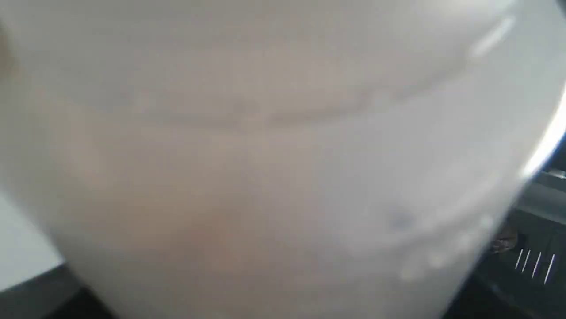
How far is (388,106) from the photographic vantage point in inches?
9.94

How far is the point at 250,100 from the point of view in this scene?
24.1 cm

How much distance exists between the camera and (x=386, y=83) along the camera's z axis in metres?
0.259

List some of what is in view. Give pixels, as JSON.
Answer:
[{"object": "squeeze bottle", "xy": [265, 155]}]
